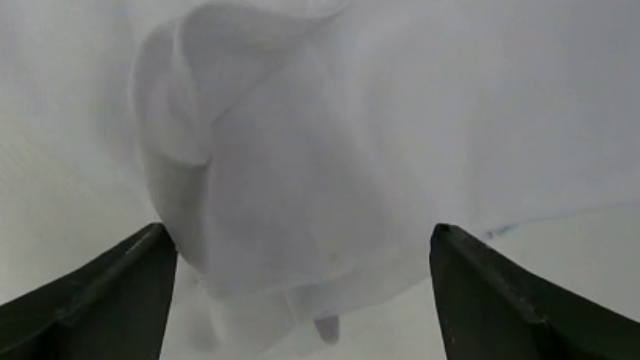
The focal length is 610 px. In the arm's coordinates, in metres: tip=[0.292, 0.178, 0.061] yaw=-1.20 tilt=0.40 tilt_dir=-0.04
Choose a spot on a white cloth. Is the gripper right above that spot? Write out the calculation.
White cloth: pixel (409, 6)
Spot straight below the gripper: (275, 147)
Error right in the image: about 0.043 m
Error up in the image: about 0.039 m
Image right, in the arm's axes = (cos(yaw), sin(yaw)) = (cos(-1.20), sin(-1.20)) = (0.362, -0.932)
Image up, in the arm's axes = (-sin(yaw), cos(yaw)) = (0.932, 0.362)
Move = error right * image right + error up * image up = 0.043 * (0.362, -0.932) + 0.039 * (0.932, 0.362) = (0.052, -0.026) m
Goal = tip + move = (0.292, 0.178) + (0.052, -0.026) = (0.344, 0.152) m
Distance to move = sqrt(0.052^2 + (-0.026)^2) = 0.058 m
Lined up (within 0.02 m)? 0.058 >= 0.02, so no
